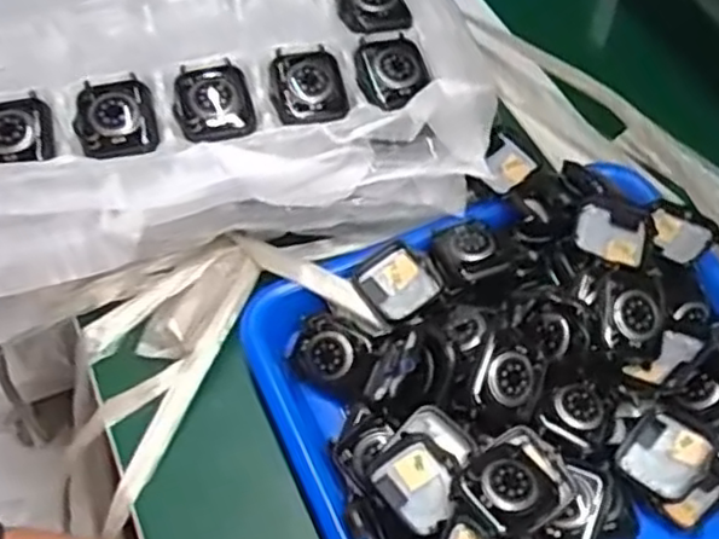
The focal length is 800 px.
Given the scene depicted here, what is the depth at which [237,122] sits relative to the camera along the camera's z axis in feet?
1.378

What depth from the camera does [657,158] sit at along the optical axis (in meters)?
0.498

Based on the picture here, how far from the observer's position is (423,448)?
36.5 cm

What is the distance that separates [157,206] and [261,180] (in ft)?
0.169

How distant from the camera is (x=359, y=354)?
1.340ft

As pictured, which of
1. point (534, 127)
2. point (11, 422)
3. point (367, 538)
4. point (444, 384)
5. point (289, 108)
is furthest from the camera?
point (11, 422)

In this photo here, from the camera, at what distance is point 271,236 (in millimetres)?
459

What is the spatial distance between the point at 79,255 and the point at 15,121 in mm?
77

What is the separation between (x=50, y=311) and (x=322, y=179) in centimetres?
16.3

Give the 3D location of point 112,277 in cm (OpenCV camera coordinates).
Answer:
(-13.6, 0.5, 45.0)

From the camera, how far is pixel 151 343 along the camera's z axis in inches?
16.80

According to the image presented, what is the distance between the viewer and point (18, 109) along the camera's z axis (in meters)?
0.415

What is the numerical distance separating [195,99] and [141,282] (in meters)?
0.109

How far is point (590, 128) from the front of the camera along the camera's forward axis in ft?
1.706

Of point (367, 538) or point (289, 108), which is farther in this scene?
point (289, 108)

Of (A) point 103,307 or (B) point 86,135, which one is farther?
(A) point 103,307

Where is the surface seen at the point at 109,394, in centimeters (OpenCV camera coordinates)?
(-13.1, 6.6, 42.4)

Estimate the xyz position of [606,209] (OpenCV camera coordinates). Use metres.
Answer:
(0.131, -0.032, 0.416)

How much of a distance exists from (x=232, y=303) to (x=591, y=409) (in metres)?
0.195

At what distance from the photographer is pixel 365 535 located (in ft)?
1.087

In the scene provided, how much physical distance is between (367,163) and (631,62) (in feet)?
6.201

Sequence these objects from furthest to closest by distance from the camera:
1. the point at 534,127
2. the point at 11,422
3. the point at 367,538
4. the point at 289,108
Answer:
the point at 11,422
the point at 534,127
the point at 289,108
the point at 367,538
